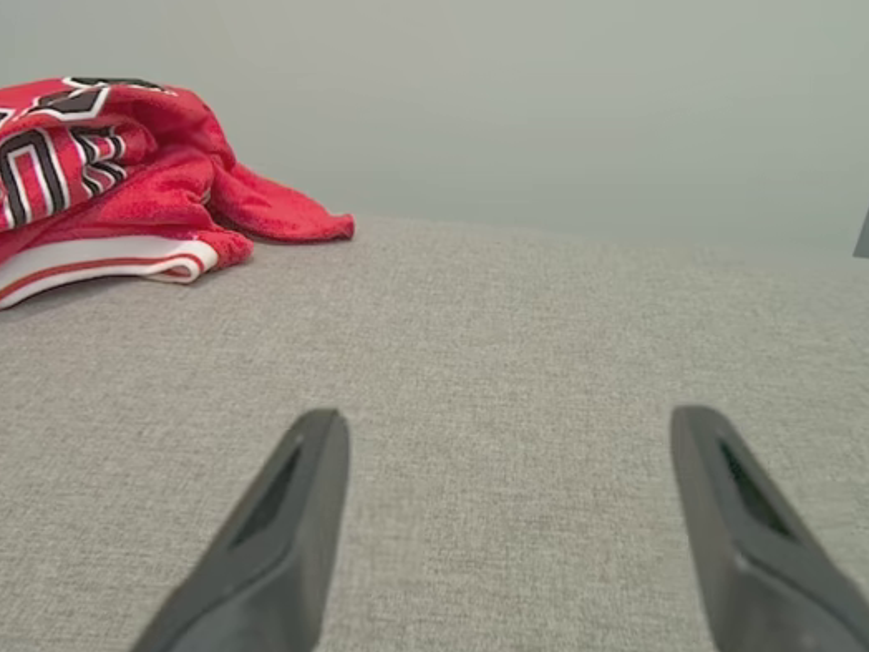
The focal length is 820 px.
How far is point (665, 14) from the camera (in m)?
0.643
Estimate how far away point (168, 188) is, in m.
0.356
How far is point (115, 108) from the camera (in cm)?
33.9
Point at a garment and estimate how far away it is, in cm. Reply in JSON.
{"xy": [60, 181], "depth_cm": 31.6}
